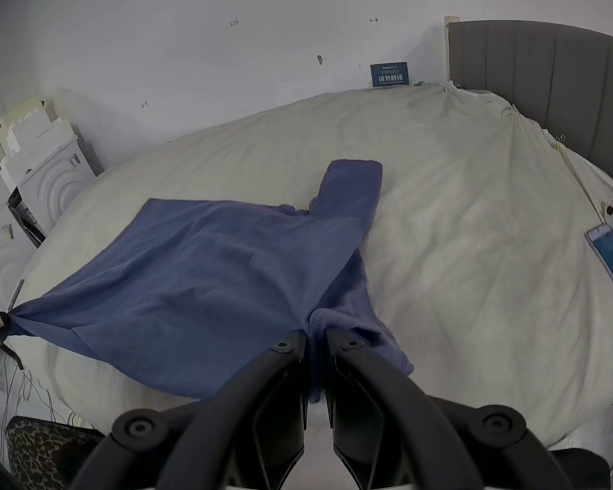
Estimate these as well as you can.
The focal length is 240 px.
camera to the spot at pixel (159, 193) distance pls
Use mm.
It's about 554 mm away.

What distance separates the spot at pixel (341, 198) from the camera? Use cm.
That's 33.2 cm.

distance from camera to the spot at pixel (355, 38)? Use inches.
It's roughly 30.3 in from the lens.

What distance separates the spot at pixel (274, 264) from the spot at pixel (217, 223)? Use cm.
About 14.8 cm.

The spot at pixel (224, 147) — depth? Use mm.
668 mm or so.

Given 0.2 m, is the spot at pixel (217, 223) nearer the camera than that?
no

